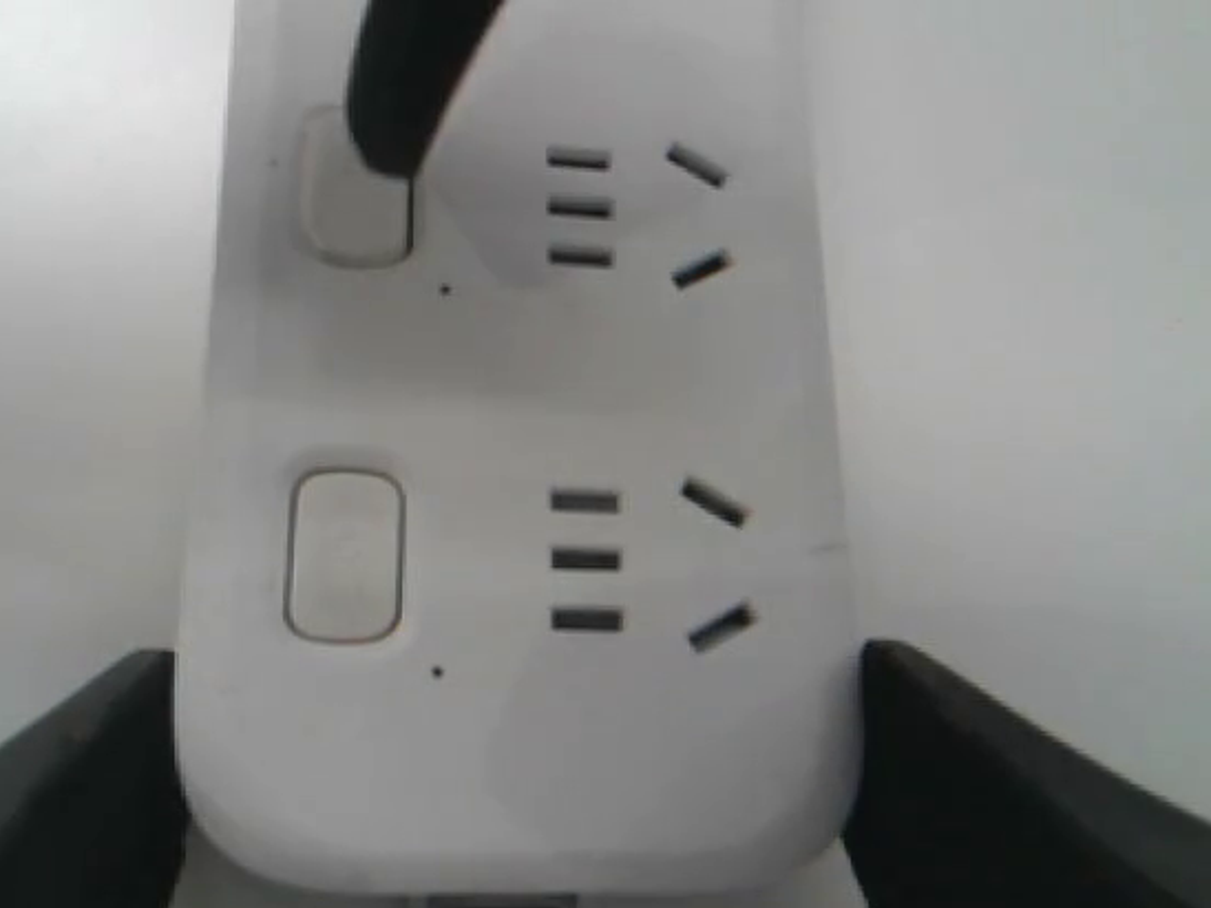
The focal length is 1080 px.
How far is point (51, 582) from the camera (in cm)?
13.2
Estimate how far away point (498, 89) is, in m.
0.126
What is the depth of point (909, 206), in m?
0.165
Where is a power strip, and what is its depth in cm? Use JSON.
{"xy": [511, 732], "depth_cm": 10.5}
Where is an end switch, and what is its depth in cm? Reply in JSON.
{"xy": [345, 555], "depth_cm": 10.7}
